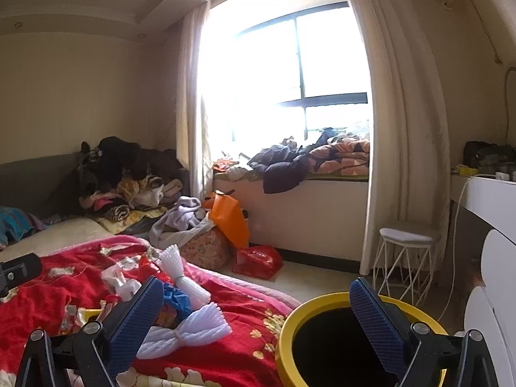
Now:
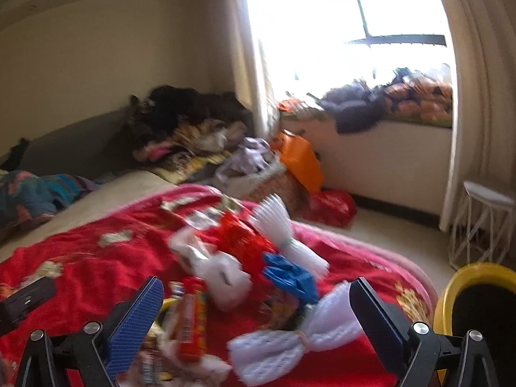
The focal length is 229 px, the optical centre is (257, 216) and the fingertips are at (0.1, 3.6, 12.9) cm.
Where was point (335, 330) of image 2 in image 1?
[200, 332]
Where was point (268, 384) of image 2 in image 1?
[151, 360]
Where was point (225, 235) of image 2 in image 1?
[141, 273]
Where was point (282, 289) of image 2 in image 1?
[164, 302]
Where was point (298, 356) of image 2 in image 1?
[174, 346]
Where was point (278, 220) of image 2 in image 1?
[172, 260]
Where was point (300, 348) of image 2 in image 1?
[173, 340]
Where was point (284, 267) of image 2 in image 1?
[168, 289]
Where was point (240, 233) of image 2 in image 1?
[150, 271]
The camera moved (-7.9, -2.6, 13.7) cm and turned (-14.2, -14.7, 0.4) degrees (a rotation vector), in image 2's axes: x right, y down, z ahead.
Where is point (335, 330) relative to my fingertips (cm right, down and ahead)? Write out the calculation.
In image 1: (200, 332)
Lens distortion: too large to triangulate
Estimated depth ≈ 20.1 cm
Right of the camera ≈ 7.9 cm
Down from the camera ≈ 11.6 cm
Offset = (right, down, depth) - fingertips = (7.9, 11.6, 20.1) - (0.1, 3.6, 12.9) = (7.8, 8.0, 7.2) cm
Between the fingers? no
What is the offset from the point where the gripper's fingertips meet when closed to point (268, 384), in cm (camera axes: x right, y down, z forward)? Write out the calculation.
In image 1: (151, 360)
Lens distortion: too large to triangulate
Estimated depth ≈ 17.3 cm
Right of the camera ≈ 1.0 cm
Down from the camera ≈ 15.9 cm
Offset = (right, down, depth) - fingertips = (1.0, 15.9, 17.3) - (0.1, 3.6, 12.9) = (0.9, 12.3, 4.4) cm
Between the fingers? no
